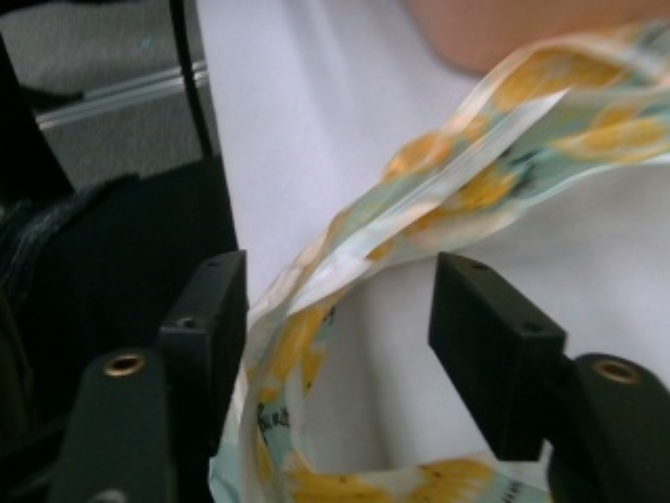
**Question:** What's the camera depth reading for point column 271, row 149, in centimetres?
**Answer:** 18.1

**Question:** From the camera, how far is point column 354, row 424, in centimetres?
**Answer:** 13.1

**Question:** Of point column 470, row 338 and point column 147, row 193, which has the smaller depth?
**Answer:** point column 470, row 338

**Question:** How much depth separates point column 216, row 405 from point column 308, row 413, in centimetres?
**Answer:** 6.2

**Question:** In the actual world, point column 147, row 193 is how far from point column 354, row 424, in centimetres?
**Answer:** 18.3

